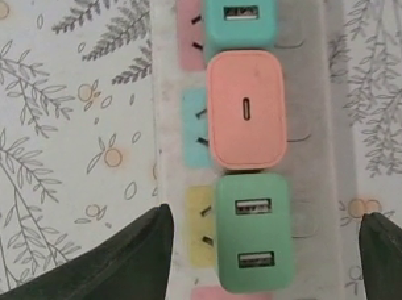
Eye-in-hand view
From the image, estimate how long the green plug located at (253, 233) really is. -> 1.5 inches, roughly.
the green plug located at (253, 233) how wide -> About 1.0 inches, judging by the image.
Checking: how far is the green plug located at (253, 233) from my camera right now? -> It's 6.9 inches away.
